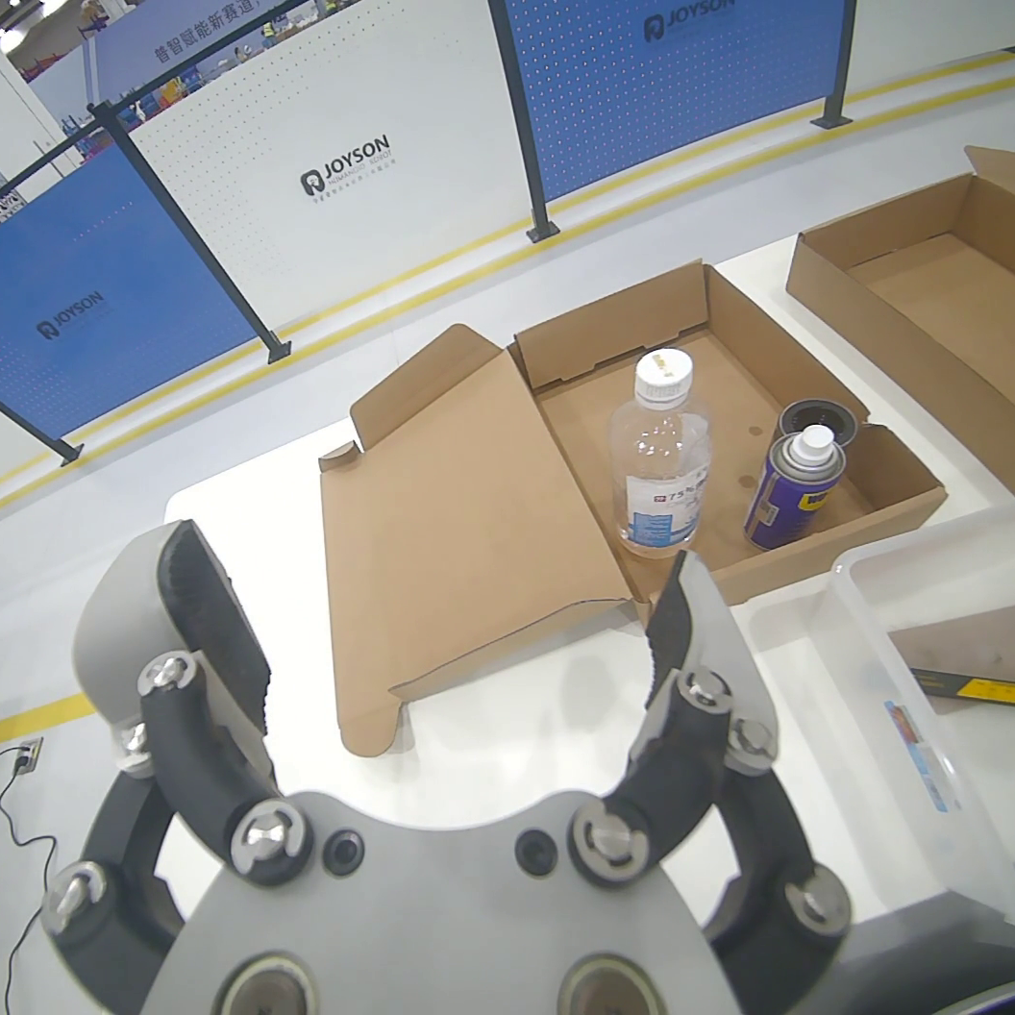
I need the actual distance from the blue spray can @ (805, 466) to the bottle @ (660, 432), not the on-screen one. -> The estimated distance from the bottle @ (660, 432) to the blue spray can @ (805, 466) is 0.101 metres.
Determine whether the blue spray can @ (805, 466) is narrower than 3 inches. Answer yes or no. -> yes
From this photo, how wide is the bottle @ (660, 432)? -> The bottle @ (660, 432) measures 0.060 metres across.
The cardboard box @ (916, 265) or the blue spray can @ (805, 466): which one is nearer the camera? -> In the comparison between the cardboard box @ (916, 265) and the blue spray can @ (805, 466), the closer to the camera is the blue spray can.
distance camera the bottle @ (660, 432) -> The bottle @ (660, 432) has a depth from the camera of 0.278 metres.
